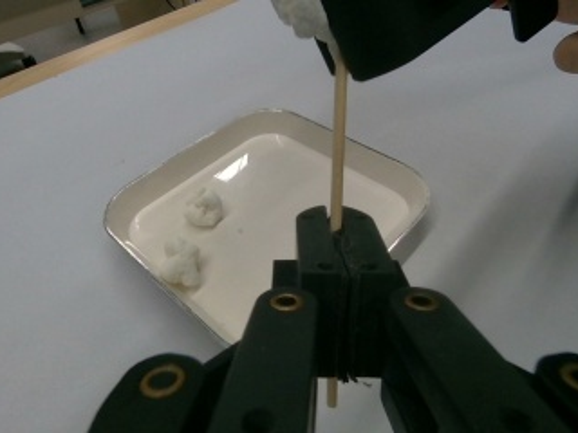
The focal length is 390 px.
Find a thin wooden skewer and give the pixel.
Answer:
(338, 136)

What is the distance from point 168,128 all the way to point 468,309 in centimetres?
25.0

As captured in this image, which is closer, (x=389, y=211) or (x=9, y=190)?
(x=389, y=211)

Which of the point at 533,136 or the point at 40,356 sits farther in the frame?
the point at 533,136

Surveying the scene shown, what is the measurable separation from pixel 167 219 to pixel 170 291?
0.068 meters

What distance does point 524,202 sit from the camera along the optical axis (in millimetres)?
240

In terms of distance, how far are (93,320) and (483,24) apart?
0.455 metres

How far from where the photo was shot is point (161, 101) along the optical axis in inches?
13.49

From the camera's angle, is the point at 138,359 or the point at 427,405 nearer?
the point at 427,405

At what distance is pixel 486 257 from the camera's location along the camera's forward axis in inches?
8.43

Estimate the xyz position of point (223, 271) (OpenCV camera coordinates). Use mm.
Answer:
(-36, 30, 215)

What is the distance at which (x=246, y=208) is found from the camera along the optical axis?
246 mm

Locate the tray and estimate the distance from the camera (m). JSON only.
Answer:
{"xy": [414, 177], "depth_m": 0.235}

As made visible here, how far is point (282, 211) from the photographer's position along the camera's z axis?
0.242 metres

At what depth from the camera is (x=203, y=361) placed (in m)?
0.182

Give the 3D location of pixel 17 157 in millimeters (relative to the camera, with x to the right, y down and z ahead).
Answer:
(-208, -45, 299)

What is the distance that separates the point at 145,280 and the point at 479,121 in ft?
0.862

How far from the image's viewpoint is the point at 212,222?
233mm

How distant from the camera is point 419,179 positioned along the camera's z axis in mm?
232
